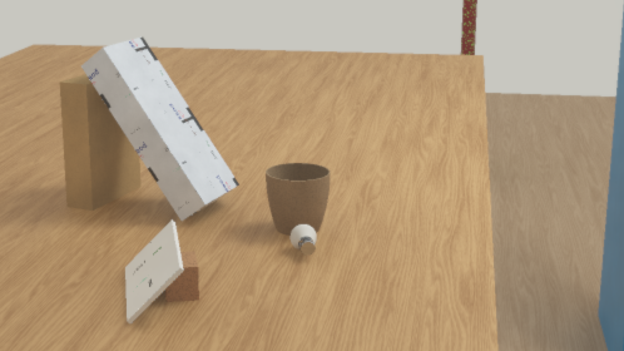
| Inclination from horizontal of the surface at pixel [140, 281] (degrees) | 45 |
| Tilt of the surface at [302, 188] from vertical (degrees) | 3 |
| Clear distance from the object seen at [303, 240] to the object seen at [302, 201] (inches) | 1.0 |
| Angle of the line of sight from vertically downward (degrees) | 73 |
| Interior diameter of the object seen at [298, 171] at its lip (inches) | 2.9 |
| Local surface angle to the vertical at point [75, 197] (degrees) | 0 |
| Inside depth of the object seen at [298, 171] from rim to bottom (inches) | 2.7 |
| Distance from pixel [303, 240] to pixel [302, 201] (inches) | 2.6 |
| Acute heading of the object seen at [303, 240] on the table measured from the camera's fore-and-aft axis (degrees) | 9 |
